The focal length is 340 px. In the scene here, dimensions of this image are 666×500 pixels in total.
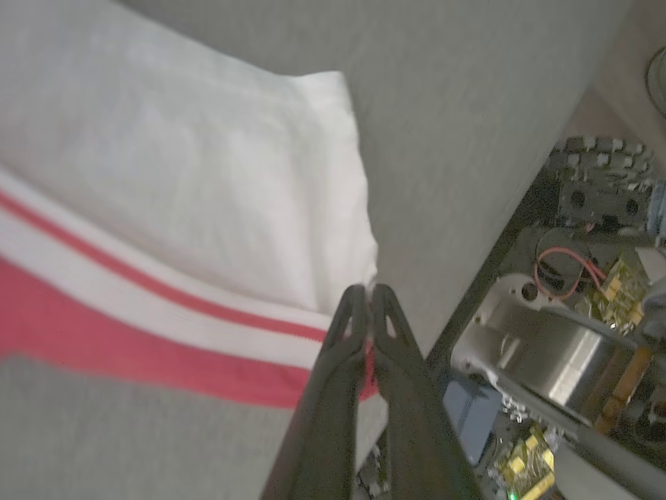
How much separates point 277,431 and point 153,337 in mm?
85

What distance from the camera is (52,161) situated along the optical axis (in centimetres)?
17.0

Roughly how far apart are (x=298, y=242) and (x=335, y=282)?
0.103 feet

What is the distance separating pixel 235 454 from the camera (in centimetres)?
17.1

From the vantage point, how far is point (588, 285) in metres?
0.474

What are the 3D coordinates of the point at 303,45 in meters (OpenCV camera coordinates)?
(-0.013, -0.095, 0.161)

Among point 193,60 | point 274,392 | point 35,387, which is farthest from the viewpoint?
point 274,392

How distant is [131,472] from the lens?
16.1 cm

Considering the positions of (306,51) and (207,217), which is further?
(207,217)

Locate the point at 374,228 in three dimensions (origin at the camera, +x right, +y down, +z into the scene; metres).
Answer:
(0.022, -0.011, 0.177)

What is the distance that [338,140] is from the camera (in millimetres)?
194

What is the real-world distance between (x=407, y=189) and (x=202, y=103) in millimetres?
115

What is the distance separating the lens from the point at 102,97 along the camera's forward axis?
0.563ft

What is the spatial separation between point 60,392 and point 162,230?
0.280 ft

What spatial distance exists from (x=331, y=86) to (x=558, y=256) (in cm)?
44.2

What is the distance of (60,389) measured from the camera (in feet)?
0.498

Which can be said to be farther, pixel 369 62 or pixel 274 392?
pixel 274 392

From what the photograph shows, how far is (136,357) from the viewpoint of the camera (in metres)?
0.191

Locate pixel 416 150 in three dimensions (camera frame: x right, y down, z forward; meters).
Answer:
(0.045, -0.053, 0.179)

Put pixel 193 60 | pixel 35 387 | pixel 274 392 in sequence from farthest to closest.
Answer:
pixel 274 392, pixel 193 60, pixel 35 387

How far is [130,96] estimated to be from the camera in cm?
17.5

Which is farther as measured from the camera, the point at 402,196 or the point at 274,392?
the point at 274,392

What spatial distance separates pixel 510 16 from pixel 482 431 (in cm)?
44.7
